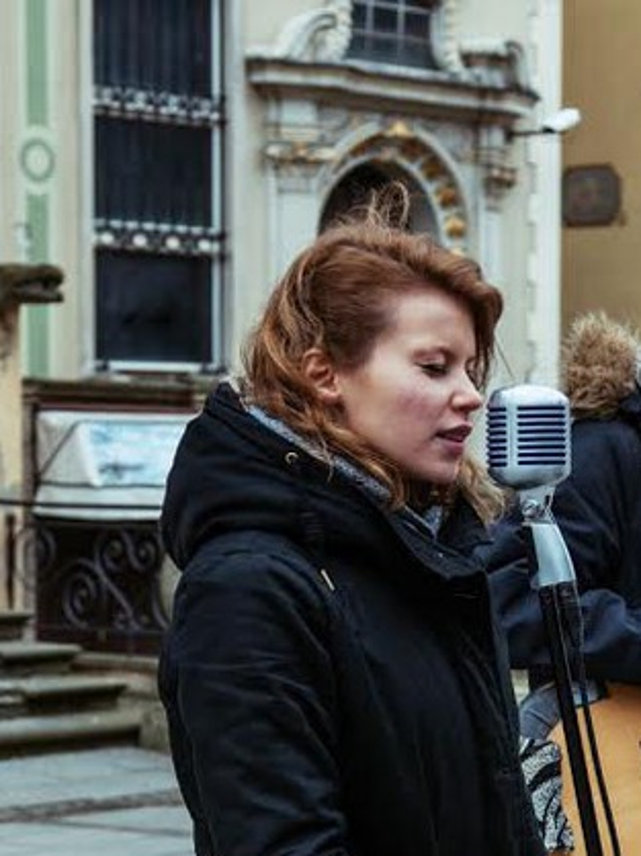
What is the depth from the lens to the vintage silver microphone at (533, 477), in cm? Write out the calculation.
Edges: (531, 383), (537, 583)
Actual span parallel to the image plane ≈ 21.1 cm
Span in pixels = √((537 - 531)² + (583 - 383)²) = 200 px
Focal length ≈ 2950 px
Depth = focal length · actual span / span in pixels = 2950 · 21.1 / 200 = 311.2 cm
